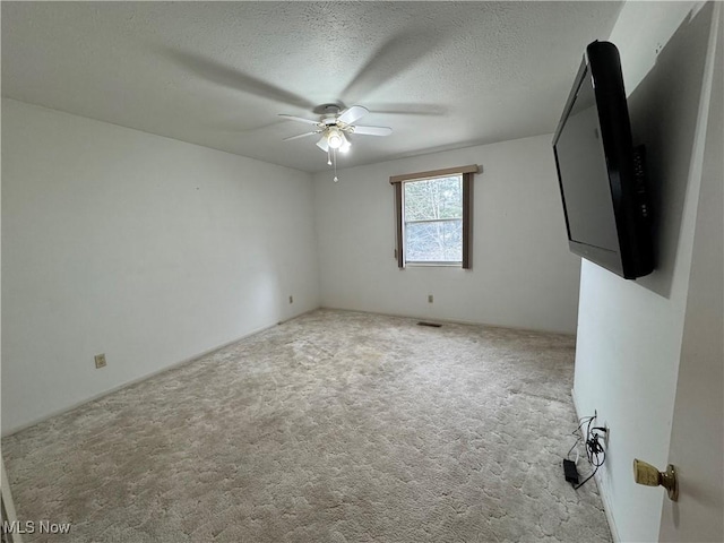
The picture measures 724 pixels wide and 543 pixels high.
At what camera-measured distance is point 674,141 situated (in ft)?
2.62

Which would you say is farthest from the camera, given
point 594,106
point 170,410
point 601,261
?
point 170,410

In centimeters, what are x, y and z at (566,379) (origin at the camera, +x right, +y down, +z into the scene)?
(171, 90, 245)

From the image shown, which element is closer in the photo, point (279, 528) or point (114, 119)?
point (279, 528)

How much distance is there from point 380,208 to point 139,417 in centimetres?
351

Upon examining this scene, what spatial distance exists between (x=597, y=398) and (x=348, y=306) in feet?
11.8

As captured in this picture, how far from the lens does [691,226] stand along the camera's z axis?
0.71m

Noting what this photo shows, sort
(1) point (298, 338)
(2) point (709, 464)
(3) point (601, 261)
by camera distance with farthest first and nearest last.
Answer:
(1) point (298, 338)
(3) point (601, 261)
(2) point (709, 464)

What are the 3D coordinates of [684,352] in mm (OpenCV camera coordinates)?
(625, 156, 567)

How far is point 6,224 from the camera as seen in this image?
200 centimetres

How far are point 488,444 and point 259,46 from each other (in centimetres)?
260

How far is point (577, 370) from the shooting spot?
2.11 meters

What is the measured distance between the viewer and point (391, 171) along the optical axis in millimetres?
4141

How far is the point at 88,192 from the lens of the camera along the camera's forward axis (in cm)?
239

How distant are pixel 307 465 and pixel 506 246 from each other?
317cm

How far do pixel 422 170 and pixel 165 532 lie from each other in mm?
4013

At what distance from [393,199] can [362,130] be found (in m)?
1.87

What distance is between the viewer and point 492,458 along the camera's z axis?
1.65 metres

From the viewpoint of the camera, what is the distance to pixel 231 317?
359 cm

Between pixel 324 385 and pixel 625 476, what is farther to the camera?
pixel 324 385

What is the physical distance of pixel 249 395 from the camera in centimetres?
240

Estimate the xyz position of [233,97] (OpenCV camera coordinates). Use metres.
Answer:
(-0.92, -1.25, 2.11)

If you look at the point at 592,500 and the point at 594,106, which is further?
the point at 592,500
